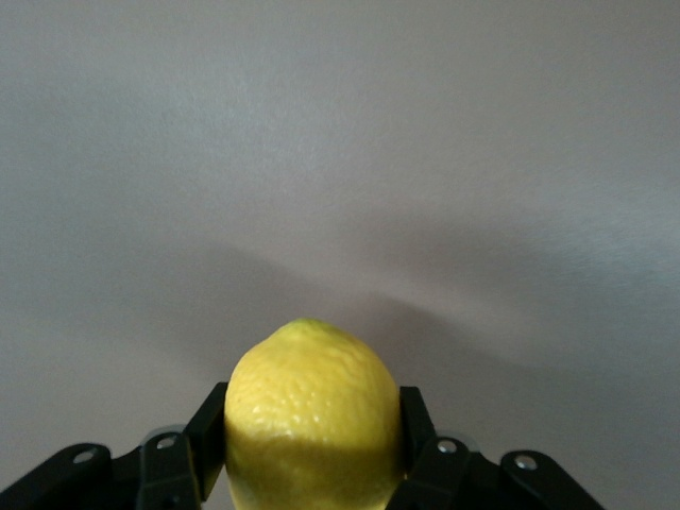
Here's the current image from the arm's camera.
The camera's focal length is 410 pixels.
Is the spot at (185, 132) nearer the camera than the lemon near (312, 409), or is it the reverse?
the lemon near (312, 409)
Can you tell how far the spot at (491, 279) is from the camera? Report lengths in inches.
about 8.7 in
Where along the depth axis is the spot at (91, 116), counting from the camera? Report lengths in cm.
about 23.1 cm
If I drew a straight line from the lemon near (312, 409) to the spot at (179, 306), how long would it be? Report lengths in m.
about 0.154 m
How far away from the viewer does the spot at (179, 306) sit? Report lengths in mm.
about 244 mm
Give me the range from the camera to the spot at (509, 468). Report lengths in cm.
about 10.3 cm
